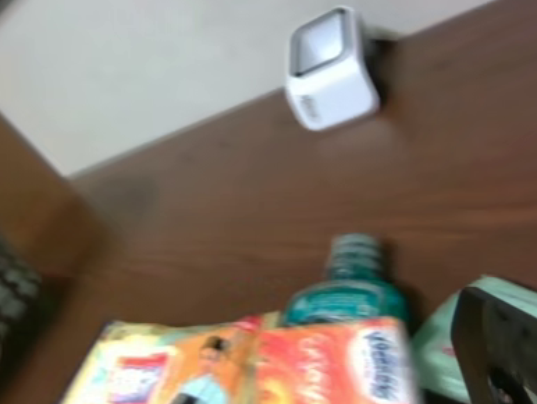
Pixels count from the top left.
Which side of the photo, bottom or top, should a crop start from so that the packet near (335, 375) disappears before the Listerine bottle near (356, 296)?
bottom

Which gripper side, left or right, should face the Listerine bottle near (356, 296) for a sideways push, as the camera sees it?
right

